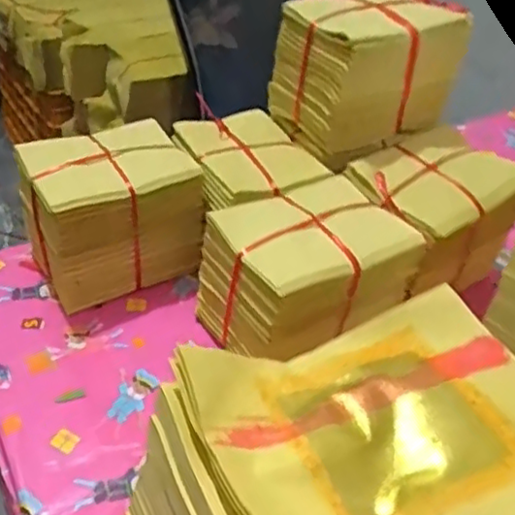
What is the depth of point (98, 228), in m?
0.639
